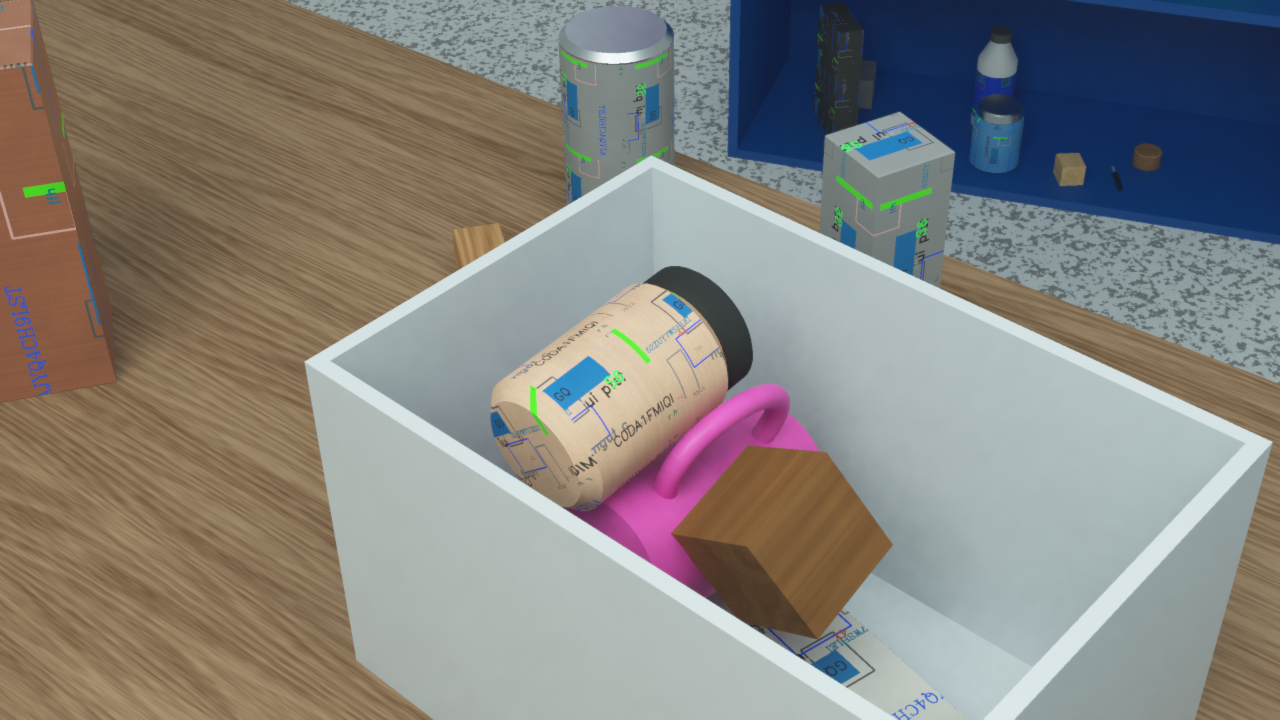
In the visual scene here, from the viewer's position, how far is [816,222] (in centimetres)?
103.6

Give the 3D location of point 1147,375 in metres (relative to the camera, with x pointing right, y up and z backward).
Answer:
(0.271, -0.008, -0.916)

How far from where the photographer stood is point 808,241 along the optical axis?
72.2cm

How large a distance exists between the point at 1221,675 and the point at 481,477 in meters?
0.356

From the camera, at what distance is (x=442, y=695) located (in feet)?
2.364

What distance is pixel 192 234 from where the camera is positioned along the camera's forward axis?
1.037 meters

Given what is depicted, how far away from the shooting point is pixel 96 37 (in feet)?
4.068

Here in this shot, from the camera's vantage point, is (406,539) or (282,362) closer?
(406,539)

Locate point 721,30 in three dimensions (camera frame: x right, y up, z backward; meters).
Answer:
(0.131, 0.529, -2.754)

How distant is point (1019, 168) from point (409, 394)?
1.815m

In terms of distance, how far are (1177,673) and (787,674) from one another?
0.198 m

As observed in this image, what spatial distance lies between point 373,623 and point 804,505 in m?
0.207

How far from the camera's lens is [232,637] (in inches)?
30.64

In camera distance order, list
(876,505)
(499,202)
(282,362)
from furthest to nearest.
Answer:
(499,202) → (282,362) → (876,505)

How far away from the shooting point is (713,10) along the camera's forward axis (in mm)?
2810

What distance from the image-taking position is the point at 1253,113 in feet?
8.099

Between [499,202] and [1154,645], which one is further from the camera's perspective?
[499,202]
